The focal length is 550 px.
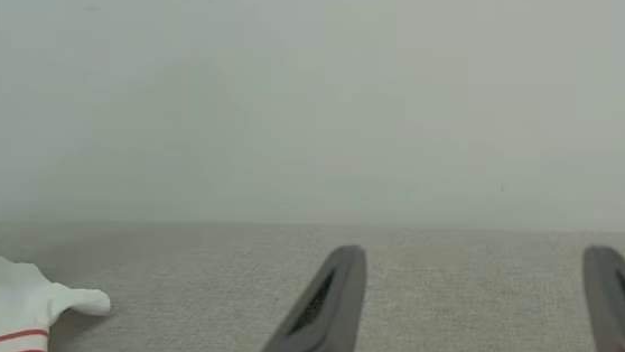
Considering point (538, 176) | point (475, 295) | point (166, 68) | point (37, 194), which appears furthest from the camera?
point (37, 194)

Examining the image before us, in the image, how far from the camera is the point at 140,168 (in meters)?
0.711

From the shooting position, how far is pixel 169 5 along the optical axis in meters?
0.617

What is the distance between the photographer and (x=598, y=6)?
470mm

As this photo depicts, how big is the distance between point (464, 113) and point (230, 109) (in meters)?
0.250

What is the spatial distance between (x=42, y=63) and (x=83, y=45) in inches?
2.33

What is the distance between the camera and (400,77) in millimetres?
561

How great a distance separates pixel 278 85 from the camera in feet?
2.003

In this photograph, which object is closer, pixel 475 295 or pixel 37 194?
pixel 475 295

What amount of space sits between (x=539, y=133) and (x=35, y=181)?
23.72 inches

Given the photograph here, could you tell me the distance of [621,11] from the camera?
46.5 cm

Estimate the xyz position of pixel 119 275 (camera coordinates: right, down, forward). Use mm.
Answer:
(-130, 70, 424)

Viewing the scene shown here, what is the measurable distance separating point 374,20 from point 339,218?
0.727 ft

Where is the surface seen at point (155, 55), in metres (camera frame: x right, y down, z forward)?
(-0.155, -0.123, 0.645)

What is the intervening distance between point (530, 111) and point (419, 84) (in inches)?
4.51

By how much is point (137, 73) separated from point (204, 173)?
12.2 centimetres

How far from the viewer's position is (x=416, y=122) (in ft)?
1.879

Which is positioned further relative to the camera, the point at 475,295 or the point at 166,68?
the point at 166,68

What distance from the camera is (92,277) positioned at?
0.427 metres

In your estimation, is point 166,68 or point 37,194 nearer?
point 166,68

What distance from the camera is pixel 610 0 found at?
46.4 cm

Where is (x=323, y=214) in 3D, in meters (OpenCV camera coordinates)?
(0.012, 0.043, 0.651)

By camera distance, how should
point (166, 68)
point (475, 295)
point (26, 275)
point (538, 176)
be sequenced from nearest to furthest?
point (475, 295) < point (26, 275) < point (538, 176) < point (166, 68)
